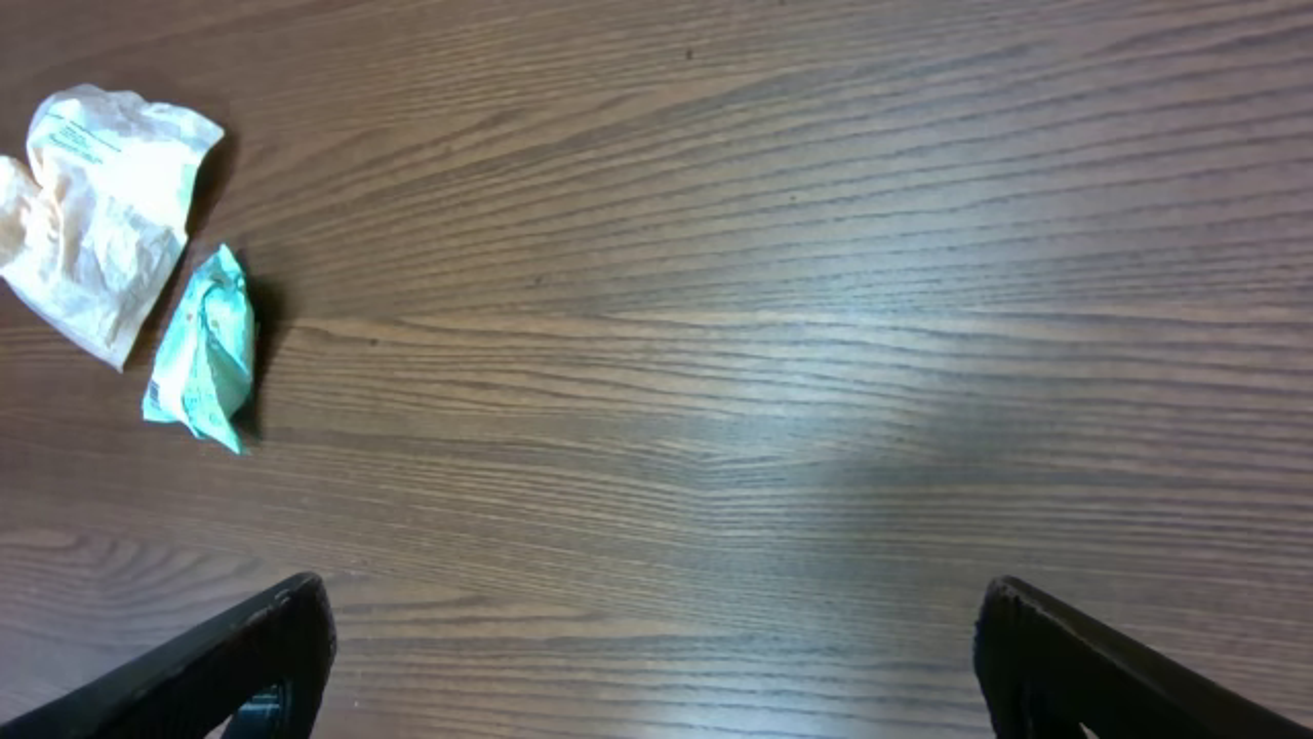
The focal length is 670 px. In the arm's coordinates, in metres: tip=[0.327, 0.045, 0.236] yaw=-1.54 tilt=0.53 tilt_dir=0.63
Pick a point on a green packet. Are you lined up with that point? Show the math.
Green packet: pixel (197, 389)
Going straight down, the gripper lands at: (808, 440)
Error right in the picture ≈ -0.371 m
Error up in the picture ≈ 0.020 m
Picture right, in the arm's axes = (cos(yaw), sin(yaw)) = (cos(-1.54), sin(-1.54)) = (0.031, -1.000)
Picture up, in the arm's axes = (-sin(yaw), cos(yaw)) = (1.000, 0.031)
Move = error right × picture right + error up × picture up = -0.371 × (0.031, -1.000) + 0.020 × (1.000, 0.031) = (0.008, 0.372) m
Target = tip + move = (0.327, 0.045) + (0.008, 0.372) = (0.335, 0.417) m
Distance to move = √(0.008² + 0.372²) = 0.372 m
Lined up (within 0.02 m)? 0.372 ≥ 0.02, so no
